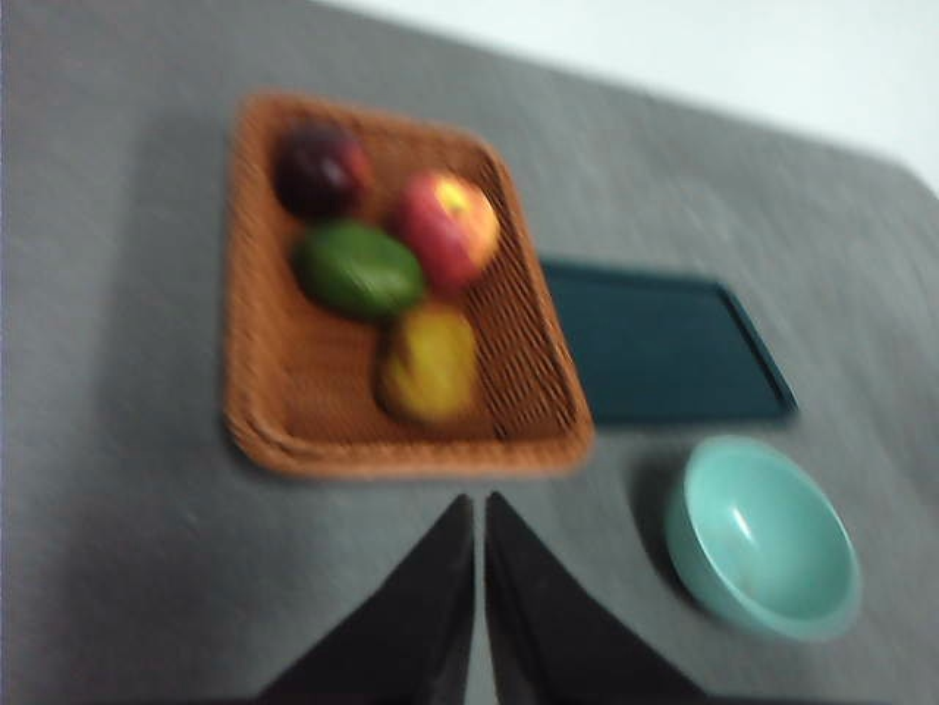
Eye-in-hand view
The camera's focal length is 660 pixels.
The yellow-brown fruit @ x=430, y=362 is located 24.7 cm from the end effector's fingertips.
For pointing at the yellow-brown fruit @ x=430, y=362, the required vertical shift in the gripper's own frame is down.
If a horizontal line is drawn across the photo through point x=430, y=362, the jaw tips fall below it.
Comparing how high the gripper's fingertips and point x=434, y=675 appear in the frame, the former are higher.
